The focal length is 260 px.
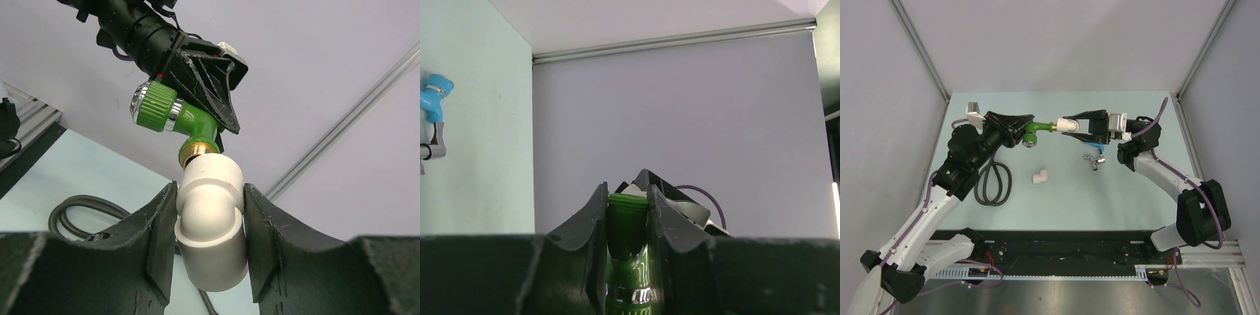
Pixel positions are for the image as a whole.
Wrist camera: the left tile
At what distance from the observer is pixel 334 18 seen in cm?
64.9

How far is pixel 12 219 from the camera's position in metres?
0.445

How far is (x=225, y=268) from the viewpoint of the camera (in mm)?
124

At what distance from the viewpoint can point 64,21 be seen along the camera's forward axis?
0.621m

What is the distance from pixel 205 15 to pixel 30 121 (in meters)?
0.510

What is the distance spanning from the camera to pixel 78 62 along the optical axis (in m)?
0.673

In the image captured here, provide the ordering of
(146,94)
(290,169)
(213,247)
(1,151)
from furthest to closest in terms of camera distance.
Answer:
(290,169), (1,151), (146,94), (213,247)

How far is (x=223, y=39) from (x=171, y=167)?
1.391ft

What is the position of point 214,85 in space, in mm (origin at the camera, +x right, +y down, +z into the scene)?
(2, -74, 259)

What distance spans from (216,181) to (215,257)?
3.7 cm

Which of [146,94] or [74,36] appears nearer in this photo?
[146,94]

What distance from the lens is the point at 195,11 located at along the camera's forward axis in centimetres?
62.5

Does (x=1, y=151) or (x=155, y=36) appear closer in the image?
(x=155, y=36)

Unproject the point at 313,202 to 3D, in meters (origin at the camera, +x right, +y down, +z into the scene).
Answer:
(0.304, 0.131, 0.773)

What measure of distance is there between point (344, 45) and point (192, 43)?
0.607 meters

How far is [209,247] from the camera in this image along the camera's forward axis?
117mm

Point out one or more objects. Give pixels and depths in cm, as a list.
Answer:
- elbow [209, 217]: 12.0 cm

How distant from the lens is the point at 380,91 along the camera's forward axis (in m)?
0.729
